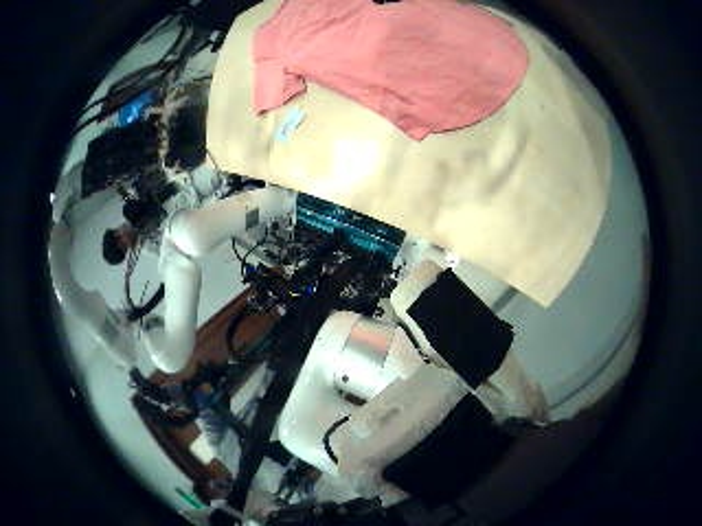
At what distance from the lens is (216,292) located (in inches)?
54.48

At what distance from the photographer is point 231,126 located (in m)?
0.367

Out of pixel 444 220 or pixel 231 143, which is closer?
pixel 444 220

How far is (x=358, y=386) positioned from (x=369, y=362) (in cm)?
3.1

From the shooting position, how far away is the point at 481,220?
9.54 inches

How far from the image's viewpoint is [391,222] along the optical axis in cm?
32.9

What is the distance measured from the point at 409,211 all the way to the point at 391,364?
0.265m

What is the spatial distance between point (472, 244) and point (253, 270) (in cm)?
41.5

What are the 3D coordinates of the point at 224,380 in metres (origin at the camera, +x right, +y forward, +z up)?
(-0.430, 0.409, -0.433)

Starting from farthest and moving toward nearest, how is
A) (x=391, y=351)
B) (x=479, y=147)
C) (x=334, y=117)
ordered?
(x=334, y=117)
(x=479, y=147)
(x=391, y=351)

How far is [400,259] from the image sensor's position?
40.3 cm

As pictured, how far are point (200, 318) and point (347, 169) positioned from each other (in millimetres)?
1710

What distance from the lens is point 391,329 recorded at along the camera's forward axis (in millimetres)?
168

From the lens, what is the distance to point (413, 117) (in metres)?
0.201

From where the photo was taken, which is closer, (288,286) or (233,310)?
(288,286)

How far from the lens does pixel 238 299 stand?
1.411 metres

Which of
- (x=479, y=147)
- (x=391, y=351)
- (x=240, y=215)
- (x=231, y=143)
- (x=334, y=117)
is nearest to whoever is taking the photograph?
(x=391, y=351)

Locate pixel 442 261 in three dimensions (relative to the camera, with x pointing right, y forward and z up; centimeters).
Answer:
(18.1, 28.6, -0.7)

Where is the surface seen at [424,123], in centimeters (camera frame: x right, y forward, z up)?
(12.5, 20.1, 21.6)

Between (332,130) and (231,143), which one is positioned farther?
(231,143)

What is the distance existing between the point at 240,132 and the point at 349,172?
396mm

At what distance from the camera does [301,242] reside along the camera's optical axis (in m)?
0.551

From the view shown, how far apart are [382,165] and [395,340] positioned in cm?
28.7
